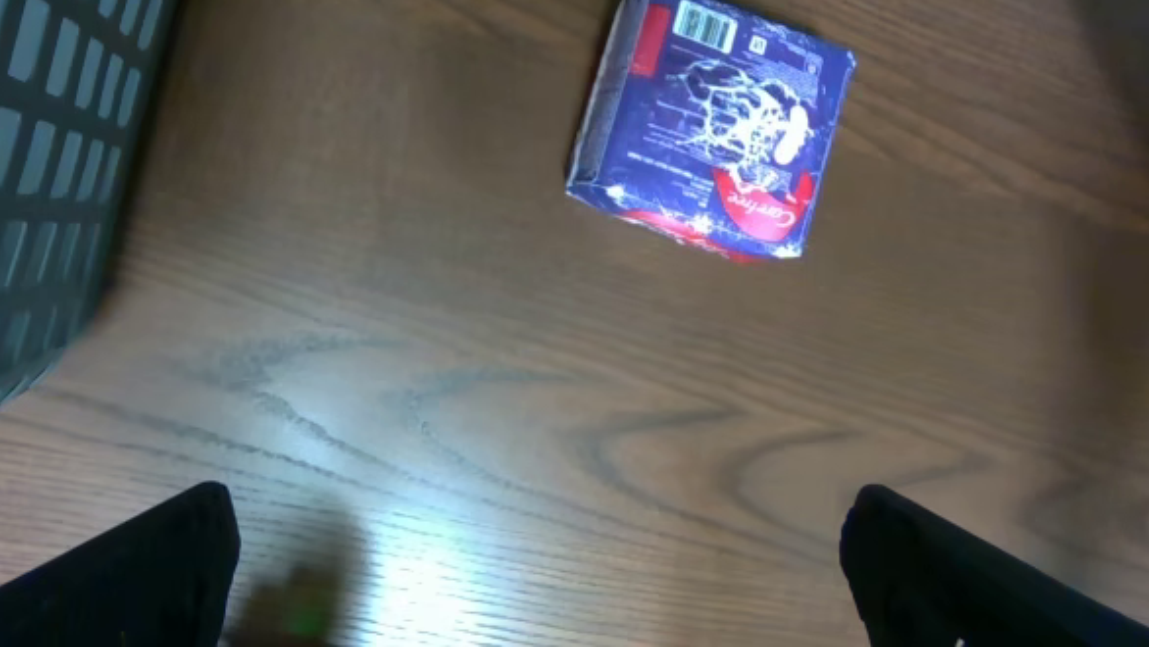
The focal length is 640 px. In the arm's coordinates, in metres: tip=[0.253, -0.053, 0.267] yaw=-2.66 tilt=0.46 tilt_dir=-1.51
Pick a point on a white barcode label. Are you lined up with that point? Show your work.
White barcode label: at (700, 26)
Where the gripper would land: (439, 334)
Error right in the image ~ 0.129 m
Error up in the image ~ 0.164 m
Image right, in the arm's axes = (cos(yaw), sin(yaw)) = (cos(-2.66), sin(-2.66)) = (-0.886, -0.463)
Image up, in the arm's axes = (-sin(yaw), cos(yaw)) = (0.463, -0.886)
Move = error right * image right + error up * image up = 0.129 * (-0.886, -0.463) + 0.164 * (0.463, -0.886) = (-0.038, -0.205) m
Goal = tip + move = (0.253, -0.053) + (-0.038, -0.205) = (0.215, -0.258) m
Length of the move = sqrt((-0.038)**2 + (-0.205)**2) = 0.208 m
Lined up (within 0.02 m)? 0.208 >= 0.02, so no
